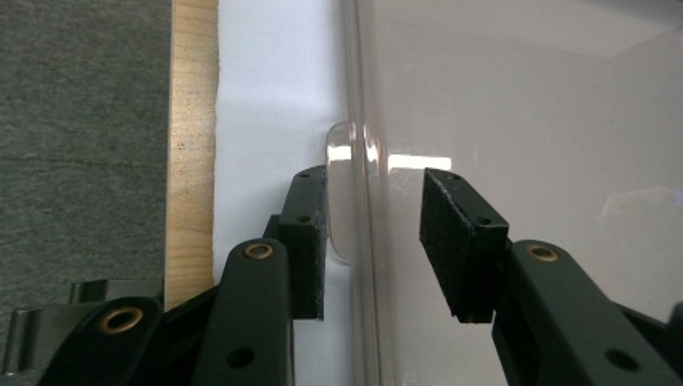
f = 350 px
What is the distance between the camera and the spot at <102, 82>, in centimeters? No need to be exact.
Around 69 cm
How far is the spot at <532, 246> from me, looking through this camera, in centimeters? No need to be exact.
Around 7 cm
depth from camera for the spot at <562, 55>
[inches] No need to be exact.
Around 7 in
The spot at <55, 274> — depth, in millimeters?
Around 623 mm
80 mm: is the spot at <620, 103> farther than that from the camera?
Yes
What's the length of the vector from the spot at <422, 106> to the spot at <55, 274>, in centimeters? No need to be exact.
Around 76 cm
